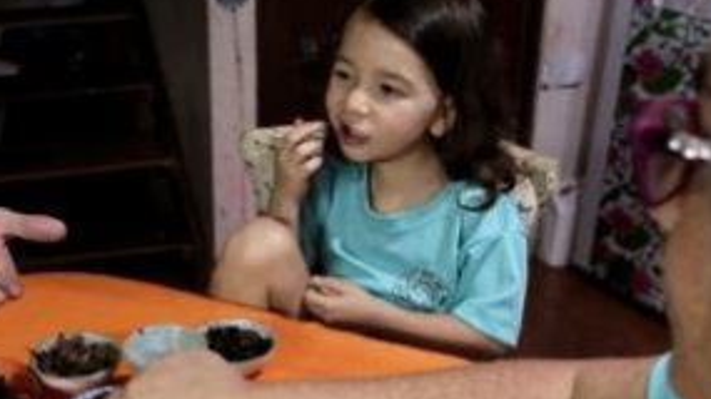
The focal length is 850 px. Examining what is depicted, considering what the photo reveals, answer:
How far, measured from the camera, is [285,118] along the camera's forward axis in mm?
3345

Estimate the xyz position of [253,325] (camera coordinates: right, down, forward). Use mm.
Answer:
(-150, 183, 1237)

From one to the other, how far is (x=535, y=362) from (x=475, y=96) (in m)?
0.90

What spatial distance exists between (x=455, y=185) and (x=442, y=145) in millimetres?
88

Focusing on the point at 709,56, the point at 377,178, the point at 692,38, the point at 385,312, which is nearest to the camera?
the point at 709,56

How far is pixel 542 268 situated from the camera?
12.3 ft

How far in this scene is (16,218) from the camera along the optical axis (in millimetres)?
1346

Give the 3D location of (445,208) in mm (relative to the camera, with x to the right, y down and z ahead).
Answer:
(179, 16, 1839)

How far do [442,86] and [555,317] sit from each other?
184 centimetres

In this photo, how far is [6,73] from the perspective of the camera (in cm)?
343

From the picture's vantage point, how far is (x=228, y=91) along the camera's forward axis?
3.17 m

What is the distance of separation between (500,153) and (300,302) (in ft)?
1.80

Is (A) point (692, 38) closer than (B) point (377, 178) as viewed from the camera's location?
No

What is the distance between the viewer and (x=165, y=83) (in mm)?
3869

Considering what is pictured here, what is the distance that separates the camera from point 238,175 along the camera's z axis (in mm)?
3333

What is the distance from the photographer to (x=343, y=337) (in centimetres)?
127

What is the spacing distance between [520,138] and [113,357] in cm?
279

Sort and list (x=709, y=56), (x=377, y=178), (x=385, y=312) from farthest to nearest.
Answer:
1. (x=377, y=178)
2. (x=385, y=312)
3. (x=709, y=56)

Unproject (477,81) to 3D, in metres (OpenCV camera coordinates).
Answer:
(0.25, -0.25, 1.82)

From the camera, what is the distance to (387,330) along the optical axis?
1.61 m

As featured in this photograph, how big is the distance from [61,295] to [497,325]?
824 millimetres

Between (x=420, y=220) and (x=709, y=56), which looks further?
(x=420, y=220)

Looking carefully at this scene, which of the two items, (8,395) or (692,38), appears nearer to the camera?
(8,395)
